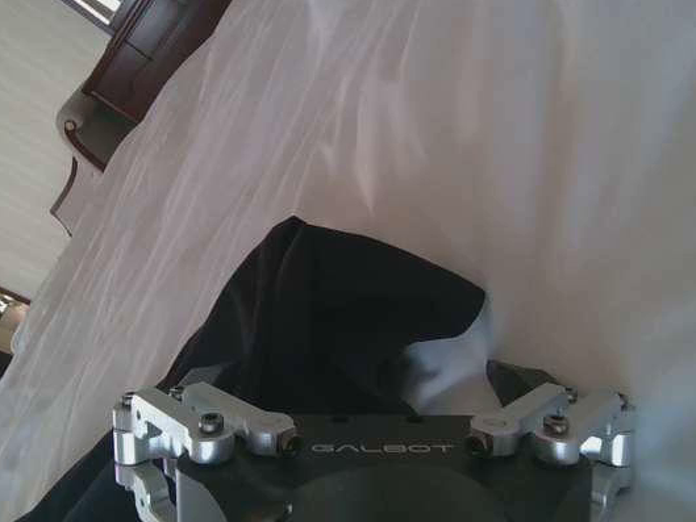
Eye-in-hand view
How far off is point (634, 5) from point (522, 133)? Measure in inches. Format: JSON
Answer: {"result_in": 2.4}
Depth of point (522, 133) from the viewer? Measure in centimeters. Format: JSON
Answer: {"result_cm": 21.3}
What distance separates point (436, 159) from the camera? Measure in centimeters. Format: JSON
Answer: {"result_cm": 24.8}
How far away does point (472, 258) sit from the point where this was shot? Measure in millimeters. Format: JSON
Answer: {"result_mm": 211}
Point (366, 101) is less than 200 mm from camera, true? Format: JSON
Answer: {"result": false}
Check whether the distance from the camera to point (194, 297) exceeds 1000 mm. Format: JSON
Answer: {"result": false}
